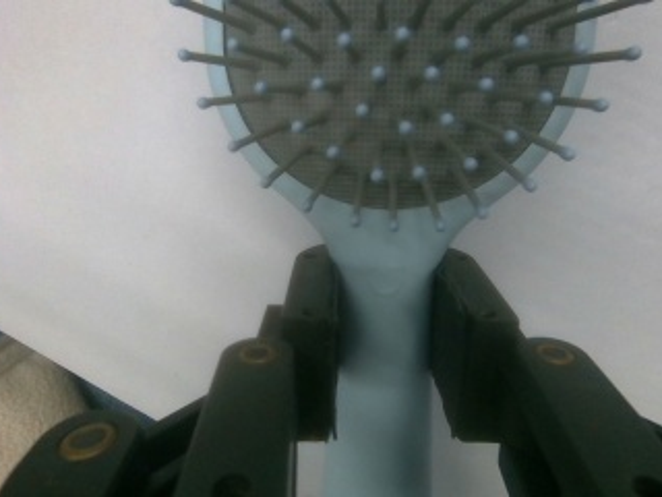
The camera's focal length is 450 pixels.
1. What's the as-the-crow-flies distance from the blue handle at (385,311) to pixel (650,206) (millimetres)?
93 mm.
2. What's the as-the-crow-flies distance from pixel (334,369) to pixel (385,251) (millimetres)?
25 mm.
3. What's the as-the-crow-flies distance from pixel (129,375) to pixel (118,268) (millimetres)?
38 mm.
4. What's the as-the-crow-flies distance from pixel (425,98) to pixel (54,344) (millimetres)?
150 mm.
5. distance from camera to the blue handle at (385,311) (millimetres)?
89 mm.
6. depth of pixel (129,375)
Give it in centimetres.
15.7 cm.
